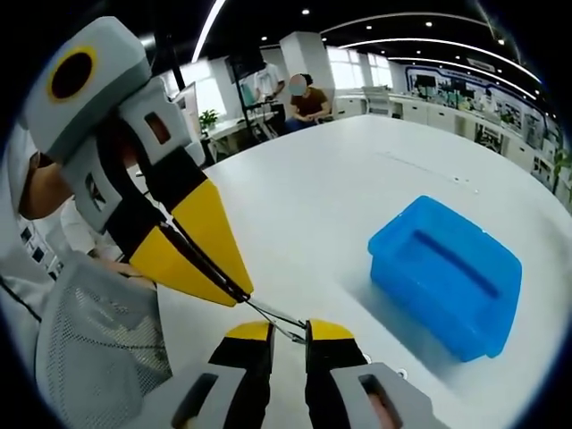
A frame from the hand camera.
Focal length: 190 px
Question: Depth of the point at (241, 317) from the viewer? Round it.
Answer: The camera is 19 centimetres from the point at (241, 317).

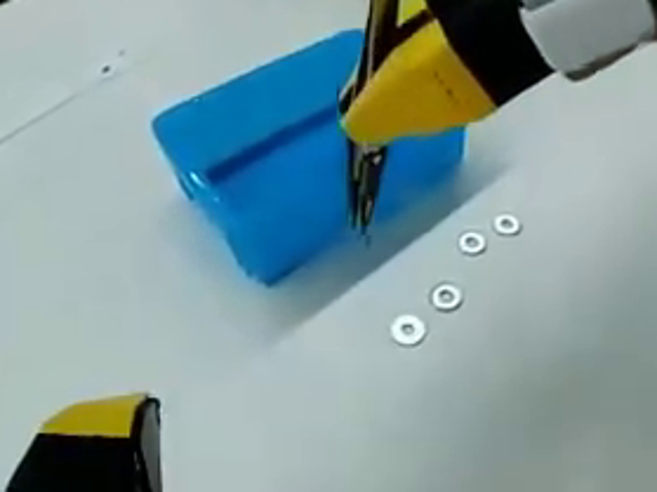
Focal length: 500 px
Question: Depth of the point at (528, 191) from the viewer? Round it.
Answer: The camera is 29 centimetres from the point at (528, 191).

